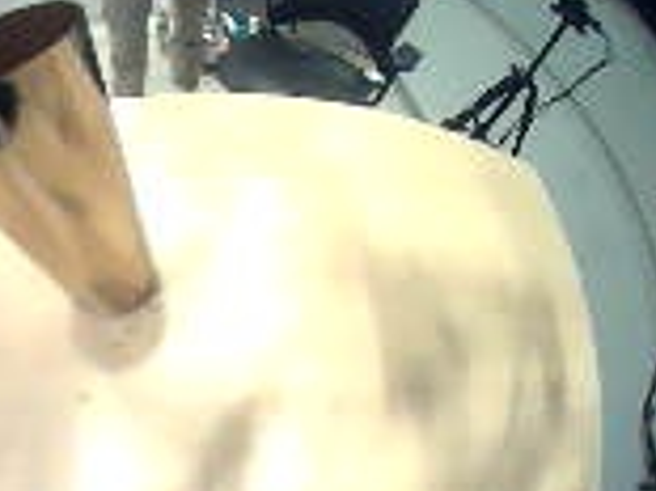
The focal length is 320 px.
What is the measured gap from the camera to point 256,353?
1.071 ft

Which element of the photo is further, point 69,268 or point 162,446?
point 162,446

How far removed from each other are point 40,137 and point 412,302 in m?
0.43

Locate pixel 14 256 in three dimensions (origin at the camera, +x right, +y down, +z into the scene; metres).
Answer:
(-0.369, -0.023, 0.272)

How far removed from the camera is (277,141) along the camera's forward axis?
0.50m

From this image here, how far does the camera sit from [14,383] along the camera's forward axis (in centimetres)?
20.0

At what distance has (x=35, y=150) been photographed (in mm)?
110

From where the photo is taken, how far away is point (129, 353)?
271 millimetres

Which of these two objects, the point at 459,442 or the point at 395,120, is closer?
the point at 459,442

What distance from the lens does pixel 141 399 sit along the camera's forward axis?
0.25 metres

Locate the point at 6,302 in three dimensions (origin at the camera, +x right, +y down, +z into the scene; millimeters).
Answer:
(-361, 34, 239)

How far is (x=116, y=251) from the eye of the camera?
8.22 inches

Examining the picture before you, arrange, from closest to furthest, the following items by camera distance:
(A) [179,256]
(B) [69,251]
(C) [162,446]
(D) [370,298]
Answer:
(B) [69,251], (C) [162,446], (A) [179,256], (D) [370,298]

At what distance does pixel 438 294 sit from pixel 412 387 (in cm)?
14.1

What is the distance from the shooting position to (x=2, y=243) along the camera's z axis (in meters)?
0.27

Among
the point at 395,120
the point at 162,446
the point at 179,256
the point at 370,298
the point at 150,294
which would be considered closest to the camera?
the point at 162,446

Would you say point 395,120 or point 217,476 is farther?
point 395,120

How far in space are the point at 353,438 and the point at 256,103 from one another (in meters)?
0.52

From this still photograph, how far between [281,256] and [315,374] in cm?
14.8

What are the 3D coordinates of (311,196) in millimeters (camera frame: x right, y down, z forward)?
(-21, -66, 466)

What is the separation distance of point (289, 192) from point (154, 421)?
1.118 feet

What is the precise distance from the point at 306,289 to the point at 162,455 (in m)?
0.25

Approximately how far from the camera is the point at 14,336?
0.23m
